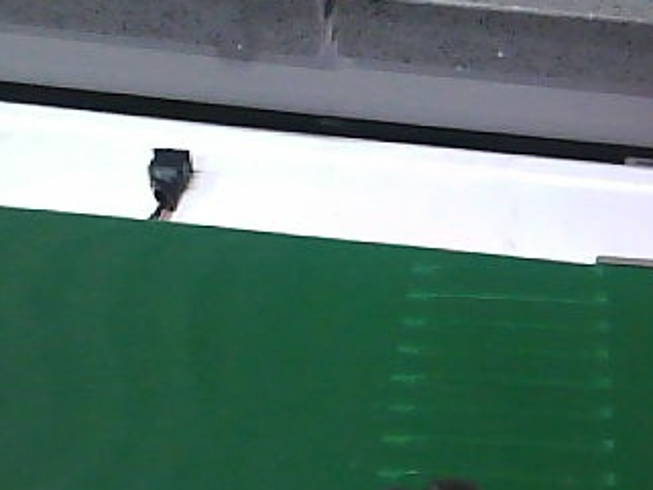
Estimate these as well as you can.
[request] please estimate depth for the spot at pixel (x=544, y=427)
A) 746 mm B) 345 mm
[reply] B
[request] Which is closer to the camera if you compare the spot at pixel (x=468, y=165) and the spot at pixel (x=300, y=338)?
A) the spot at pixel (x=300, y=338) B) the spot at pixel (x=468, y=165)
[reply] A
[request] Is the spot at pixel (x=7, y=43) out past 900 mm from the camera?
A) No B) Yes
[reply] A
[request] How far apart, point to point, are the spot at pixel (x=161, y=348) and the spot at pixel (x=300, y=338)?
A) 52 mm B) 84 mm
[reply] A
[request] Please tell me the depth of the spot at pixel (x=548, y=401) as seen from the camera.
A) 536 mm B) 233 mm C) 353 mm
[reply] C
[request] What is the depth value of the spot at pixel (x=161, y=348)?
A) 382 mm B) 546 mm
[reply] A
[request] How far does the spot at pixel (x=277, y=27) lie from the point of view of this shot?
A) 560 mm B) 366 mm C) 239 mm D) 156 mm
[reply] A
